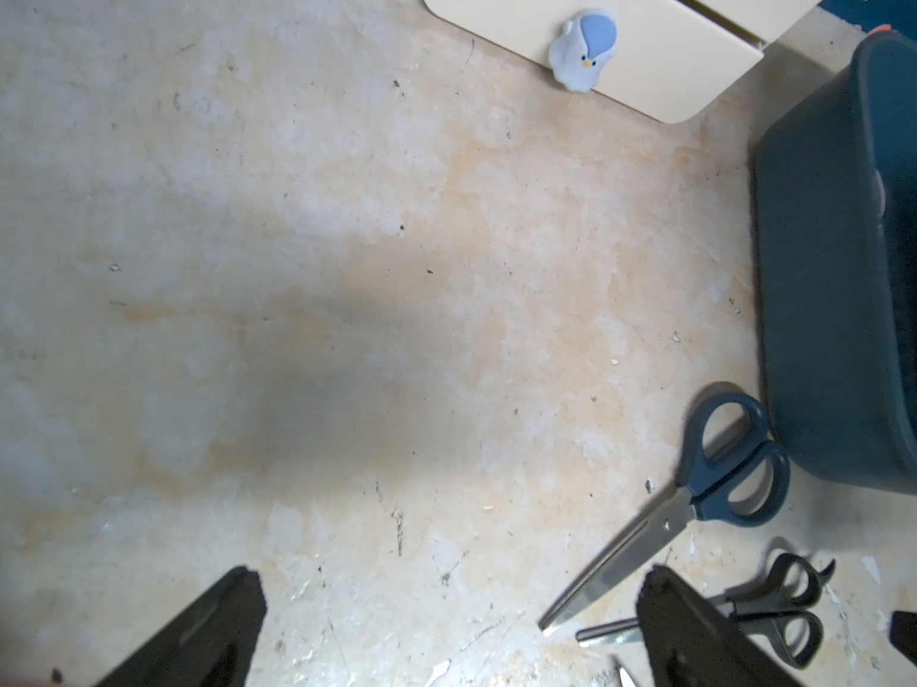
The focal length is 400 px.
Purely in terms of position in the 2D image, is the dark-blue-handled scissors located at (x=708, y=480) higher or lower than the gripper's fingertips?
Higher.
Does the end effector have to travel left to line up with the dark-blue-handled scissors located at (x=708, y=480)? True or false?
False.
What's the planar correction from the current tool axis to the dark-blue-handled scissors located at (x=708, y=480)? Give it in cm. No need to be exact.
Right 13 cm; down 6 cm.
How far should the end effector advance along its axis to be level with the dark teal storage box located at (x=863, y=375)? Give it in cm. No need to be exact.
10 cm.
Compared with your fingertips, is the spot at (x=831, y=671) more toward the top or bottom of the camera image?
Bottom.
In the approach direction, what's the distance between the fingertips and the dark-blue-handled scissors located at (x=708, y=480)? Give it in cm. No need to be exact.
9 cm.
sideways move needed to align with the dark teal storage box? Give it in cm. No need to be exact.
Right 19 cm.
